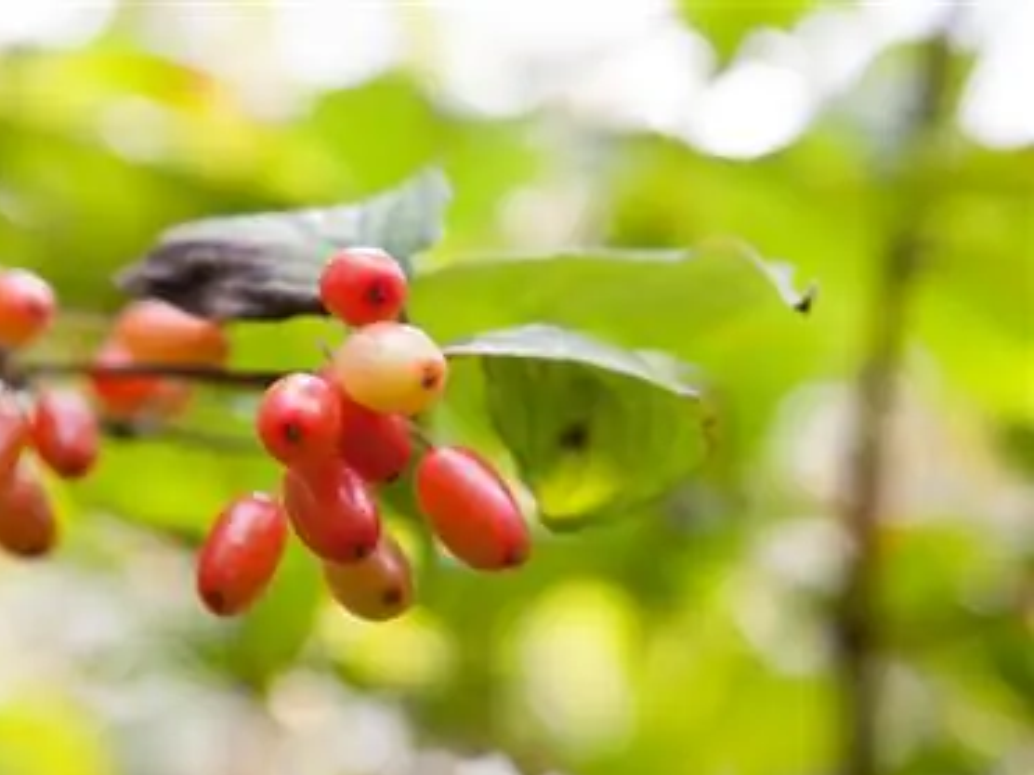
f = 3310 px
Determine whether the fruit bunch at pixel (358, 461) is narrower than 1.6 cm. True or false?
Answer:
false
So how far away from us is the fruit bunch at pixel (358, 461) in this picture?
Answer:
~37.5 cm
